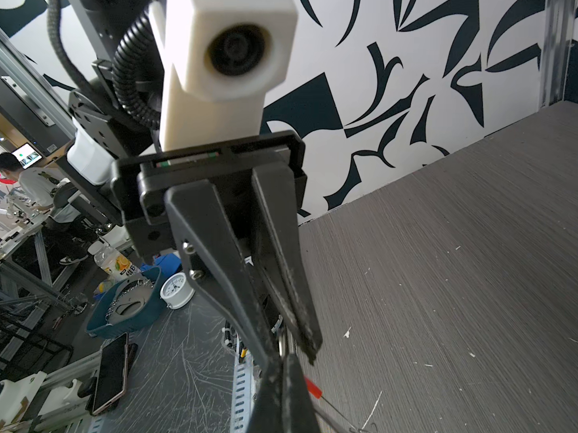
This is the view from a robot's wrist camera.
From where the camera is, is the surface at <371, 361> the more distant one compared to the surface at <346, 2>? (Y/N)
N
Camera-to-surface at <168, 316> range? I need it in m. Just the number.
0.707
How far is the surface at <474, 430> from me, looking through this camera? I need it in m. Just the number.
0.319
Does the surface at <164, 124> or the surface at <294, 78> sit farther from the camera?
surface at <294, 78>
